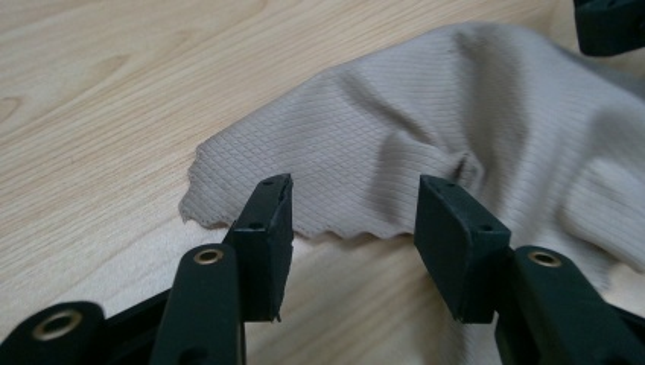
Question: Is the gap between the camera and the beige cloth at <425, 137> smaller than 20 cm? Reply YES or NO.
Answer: YES

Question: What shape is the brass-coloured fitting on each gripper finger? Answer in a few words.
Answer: A round ring.

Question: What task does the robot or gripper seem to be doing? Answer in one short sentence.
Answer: It seems to be handling a piece of fabric, perhaps to pick it up or fold it.

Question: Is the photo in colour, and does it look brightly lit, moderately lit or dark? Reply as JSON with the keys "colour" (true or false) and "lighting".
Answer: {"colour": true, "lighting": "moderately lit"}

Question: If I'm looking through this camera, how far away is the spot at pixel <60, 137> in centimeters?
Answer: 14.6 cm

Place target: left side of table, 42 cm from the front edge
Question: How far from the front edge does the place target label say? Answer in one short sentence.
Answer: The label says 42 cm from the front edge.

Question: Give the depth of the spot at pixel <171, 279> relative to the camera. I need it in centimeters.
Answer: 12.1 cm

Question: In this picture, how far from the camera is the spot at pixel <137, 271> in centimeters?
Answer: 12.1 cm

